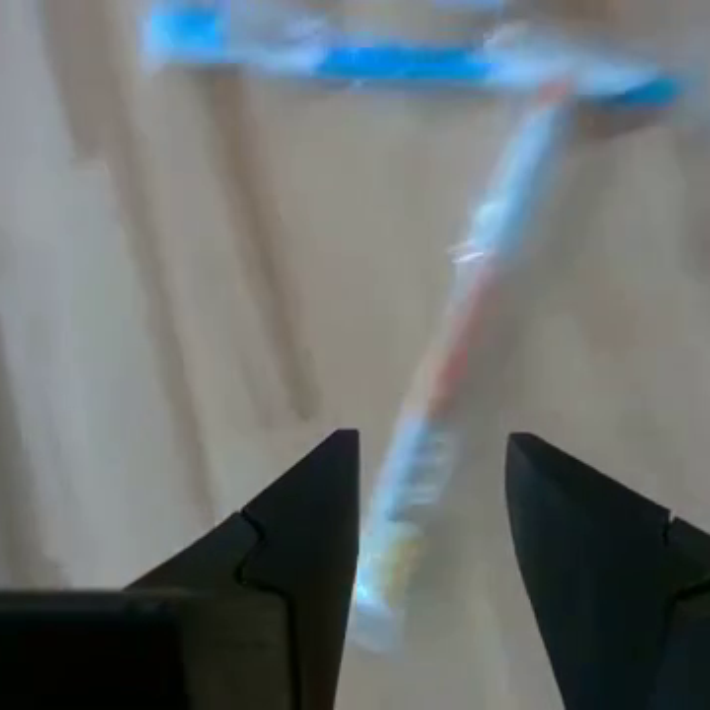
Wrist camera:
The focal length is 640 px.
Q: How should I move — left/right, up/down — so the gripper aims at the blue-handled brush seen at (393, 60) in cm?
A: left: 0.5; up: 7.8
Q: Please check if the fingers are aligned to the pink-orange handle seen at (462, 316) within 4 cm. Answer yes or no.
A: yes
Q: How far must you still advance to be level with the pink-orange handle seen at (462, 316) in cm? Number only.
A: 11.2
